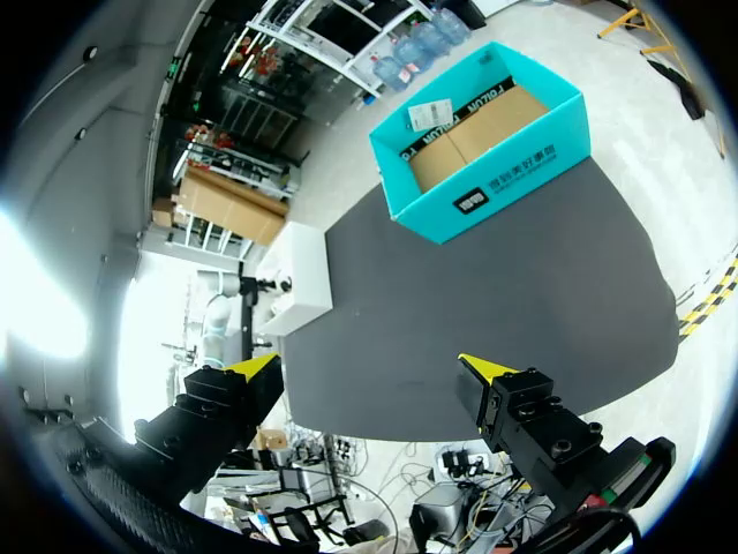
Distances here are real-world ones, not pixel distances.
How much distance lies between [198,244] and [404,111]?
5572 millimetres

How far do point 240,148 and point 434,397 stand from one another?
12.826 ft

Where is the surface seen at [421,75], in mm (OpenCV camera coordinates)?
(521, -2018, 1873)

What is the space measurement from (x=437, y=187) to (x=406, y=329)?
320mm

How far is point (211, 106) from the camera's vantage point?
3.24 metres

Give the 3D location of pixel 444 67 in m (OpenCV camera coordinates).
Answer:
(0.713, -1.976, 1.663)

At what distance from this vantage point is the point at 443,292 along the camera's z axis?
1.601 feet

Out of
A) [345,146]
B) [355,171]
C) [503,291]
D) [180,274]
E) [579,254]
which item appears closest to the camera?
[579,254]

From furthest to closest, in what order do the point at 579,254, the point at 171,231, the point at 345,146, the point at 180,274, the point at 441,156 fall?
the point at 171,231
the point at 180,274
the point at 345,146
the point at 441,156
the point at 579,254

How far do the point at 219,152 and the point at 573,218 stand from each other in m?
3.78

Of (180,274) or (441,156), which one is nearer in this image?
(441,156)

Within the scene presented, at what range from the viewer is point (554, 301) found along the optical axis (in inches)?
12.56

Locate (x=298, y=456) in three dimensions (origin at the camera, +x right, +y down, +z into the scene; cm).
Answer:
(-72.5, 184.0, 185.0)

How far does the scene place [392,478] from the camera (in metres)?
1.23

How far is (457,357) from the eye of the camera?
433mm

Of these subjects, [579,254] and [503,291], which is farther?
[503,291]

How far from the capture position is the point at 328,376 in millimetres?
718

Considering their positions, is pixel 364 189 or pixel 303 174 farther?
pixel 303 174

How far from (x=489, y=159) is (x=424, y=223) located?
170mm

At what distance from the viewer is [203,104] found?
313.1 cm

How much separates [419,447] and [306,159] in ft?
12.75

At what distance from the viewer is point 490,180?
0.34 metres

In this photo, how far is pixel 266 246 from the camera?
3894 mm
